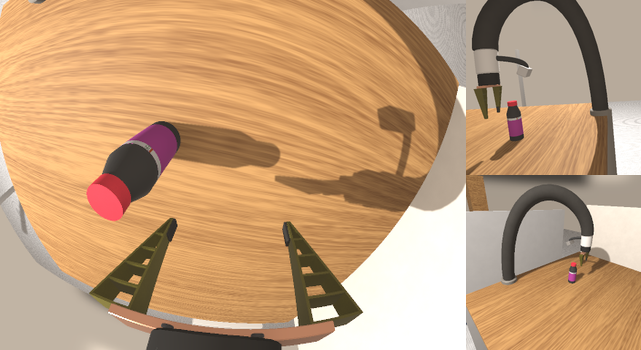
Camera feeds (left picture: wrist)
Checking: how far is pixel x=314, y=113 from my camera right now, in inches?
7.3 in
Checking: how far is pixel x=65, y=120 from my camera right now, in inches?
7.2 in
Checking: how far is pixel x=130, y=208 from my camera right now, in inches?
10.2 in
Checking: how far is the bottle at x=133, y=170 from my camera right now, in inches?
4.5 in
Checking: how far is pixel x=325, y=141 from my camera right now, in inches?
8.0 in
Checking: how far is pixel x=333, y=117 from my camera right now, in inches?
7.4 in
